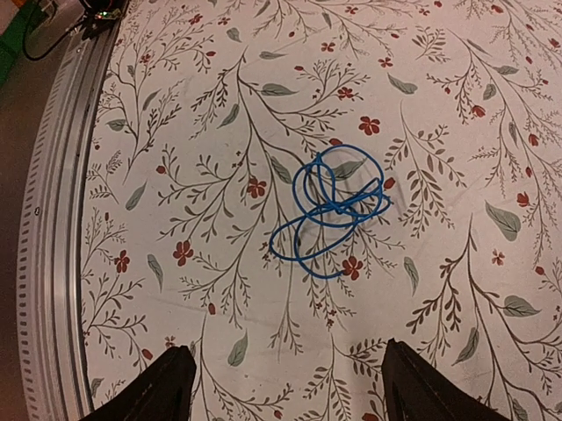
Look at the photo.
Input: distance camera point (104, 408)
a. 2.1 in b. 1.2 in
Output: a
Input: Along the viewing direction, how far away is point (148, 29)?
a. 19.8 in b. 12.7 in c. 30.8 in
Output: b
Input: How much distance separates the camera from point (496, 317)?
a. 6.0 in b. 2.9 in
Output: a
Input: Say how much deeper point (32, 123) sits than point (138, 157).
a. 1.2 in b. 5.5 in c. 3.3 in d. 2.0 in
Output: c
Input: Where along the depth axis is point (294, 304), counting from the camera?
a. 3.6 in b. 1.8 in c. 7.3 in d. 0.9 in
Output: c
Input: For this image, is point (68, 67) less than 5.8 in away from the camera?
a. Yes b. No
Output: b
